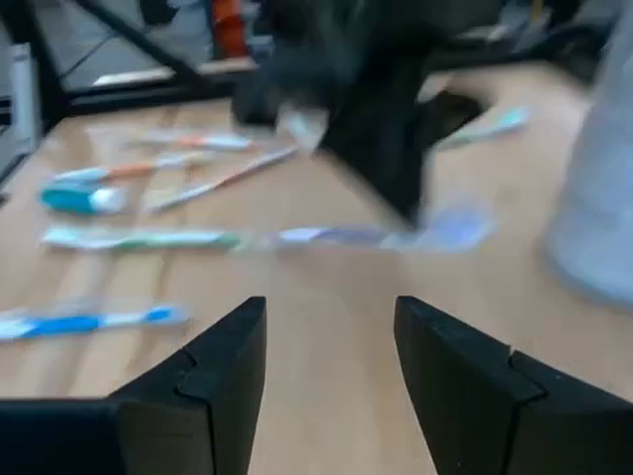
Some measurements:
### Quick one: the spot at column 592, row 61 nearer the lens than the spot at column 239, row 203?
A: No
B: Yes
A

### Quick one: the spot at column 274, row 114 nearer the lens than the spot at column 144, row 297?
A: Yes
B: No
A

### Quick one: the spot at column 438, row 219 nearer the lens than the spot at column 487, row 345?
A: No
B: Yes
A

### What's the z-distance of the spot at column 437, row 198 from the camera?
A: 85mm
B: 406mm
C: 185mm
B

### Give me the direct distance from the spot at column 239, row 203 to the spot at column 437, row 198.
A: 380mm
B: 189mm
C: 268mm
B

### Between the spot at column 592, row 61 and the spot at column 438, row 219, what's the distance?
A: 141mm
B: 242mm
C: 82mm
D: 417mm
D

